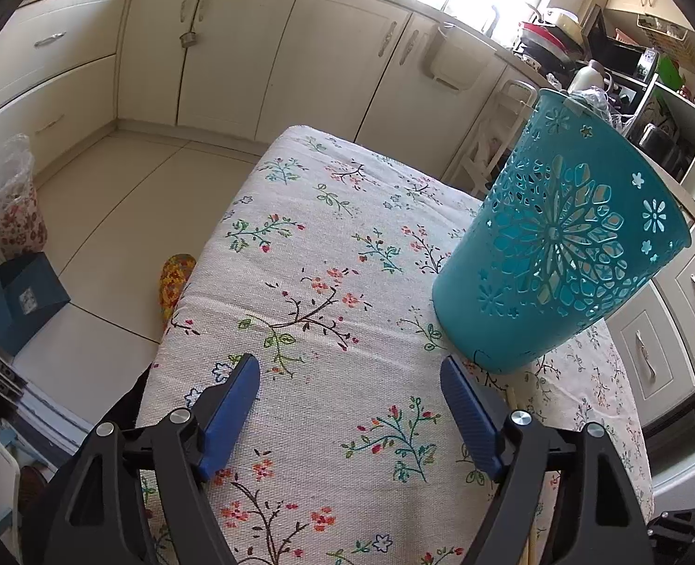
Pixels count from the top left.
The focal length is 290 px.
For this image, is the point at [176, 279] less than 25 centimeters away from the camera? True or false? False
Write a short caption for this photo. Gripper over a kitchen table
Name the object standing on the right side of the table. A teal perforated basket
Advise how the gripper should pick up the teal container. Grip it gently by its rim, with one jaw inside and one outside, so the cut-out sides aren't crushed.
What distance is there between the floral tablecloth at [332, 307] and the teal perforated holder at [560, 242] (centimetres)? 12.5 centimeters
